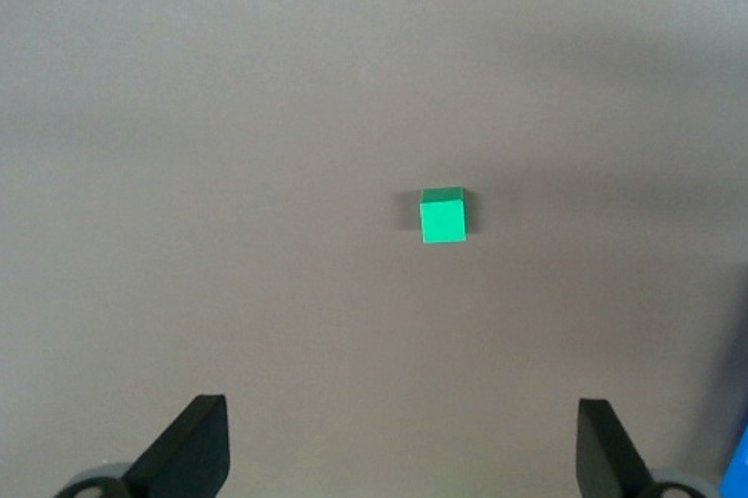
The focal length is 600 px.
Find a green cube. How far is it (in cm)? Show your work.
Location: (442, 206)
Edges: (441, 188), (444, 243)
Span in the image = √((444 - 441)² + (243 - 188)²) = 55 px
Physical span ≈ 4.6 cm
Depth = focal length × physical span / span in the image = 600 × 4.6 / 55 = 50.2 cm
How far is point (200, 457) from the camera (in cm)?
13.3
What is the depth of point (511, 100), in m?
0.478
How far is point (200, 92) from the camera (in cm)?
48.5
